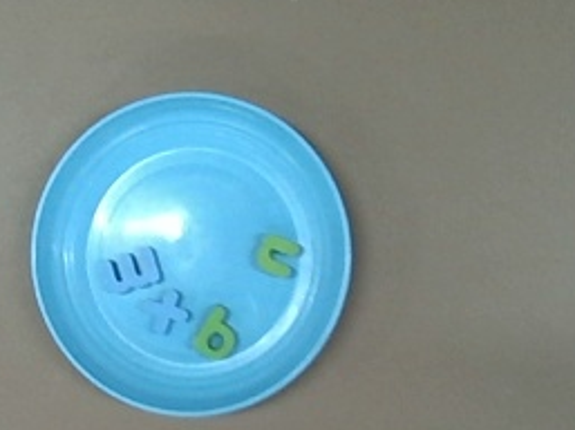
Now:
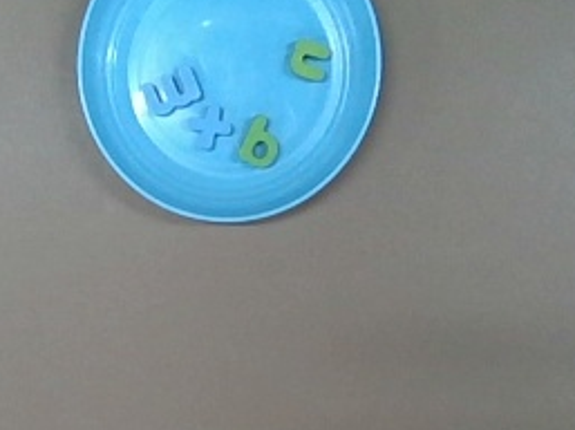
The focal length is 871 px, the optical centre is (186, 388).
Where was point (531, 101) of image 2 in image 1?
[511, 317]
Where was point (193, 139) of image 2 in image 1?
[148, 322]
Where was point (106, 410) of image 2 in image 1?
out of view
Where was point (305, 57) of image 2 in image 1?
[272, 251]
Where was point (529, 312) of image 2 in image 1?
out of view
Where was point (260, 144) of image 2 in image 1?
[216, 335]
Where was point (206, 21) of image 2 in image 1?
[172, 203]
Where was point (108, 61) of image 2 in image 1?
[66, 236]
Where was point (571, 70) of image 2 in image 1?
[557, 289]
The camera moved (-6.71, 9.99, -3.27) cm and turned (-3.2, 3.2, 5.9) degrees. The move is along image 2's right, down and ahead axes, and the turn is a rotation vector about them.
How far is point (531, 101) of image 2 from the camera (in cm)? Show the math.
Same point in image 1: (511, 317)
Lens distortion: small
Corrected for the turn = (511, 317) rotated by (3.2, -3.2, -5.9) degrees = (447, 239)
Shift in y = 239 − 101 = 138 px
Pixels from centre = 239 − 388 = -149 px
Depth = (focal length × move down − pixels from centre × move ahead) / shift = (871 × 9.99 − (-149) × (-3.27)) / 138 = (8701.29 − 487.23) / 138 = 8214.06 / 138 = 59.5 cm
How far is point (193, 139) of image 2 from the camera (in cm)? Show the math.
Same point in image 1: (148, 322)
Lens distortion: small
Corrected for the turn = (148, 322) rotated by (3.2, -3.2, -5.9) degrees = (90, 279)
Shift in y = 279 − 139 = 140 px
Pixels from centre = 279 − 388 = -109 px
Depth = (focal length × move down − pixels from centre × move ahead) / shift = (871 × 9.99 − (-109) × (-3.27)) / 140 = (8701.29 − 356.43) / 140 = 8344.86 / 140 = 59.6 cm
